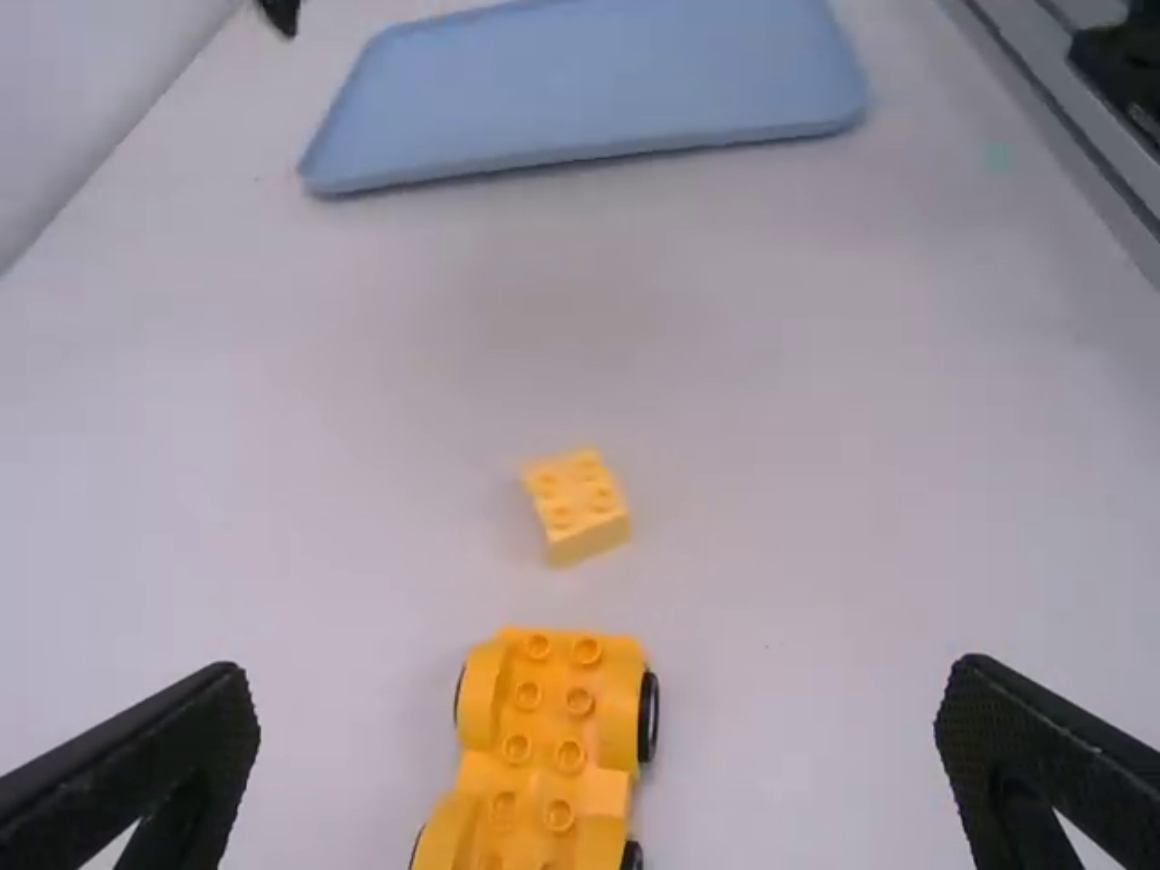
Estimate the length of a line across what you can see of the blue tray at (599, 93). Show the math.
True size ≈ 38.6 cm
Edge pixels: (329, 111), (850, 46)
Apparent size = √((850 − 329)² + (111 − 46)²) = 525 px
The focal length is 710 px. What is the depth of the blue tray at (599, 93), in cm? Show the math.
Depth = focal length × true size / apparent size = 710 × 38.6 / 525 = 52.2 cm
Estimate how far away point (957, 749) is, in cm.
9.0
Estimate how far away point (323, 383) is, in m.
0.36
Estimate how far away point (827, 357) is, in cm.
32.3
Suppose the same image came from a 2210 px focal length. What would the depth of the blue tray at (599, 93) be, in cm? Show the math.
Depth = focal length × true size / apparent size = 2210 × 38.6 / 525 = 162.5 cm
